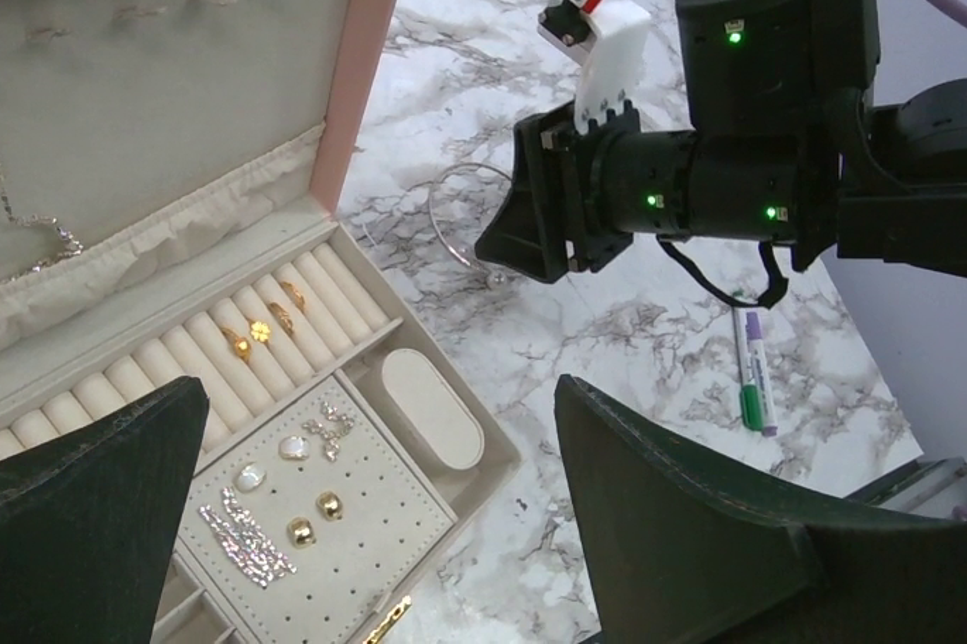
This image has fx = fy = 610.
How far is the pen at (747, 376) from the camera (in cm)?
58.7
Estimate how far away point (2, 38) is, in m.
0.156
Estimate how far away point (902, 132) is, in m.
0.245
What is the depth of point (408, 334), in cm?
33.5
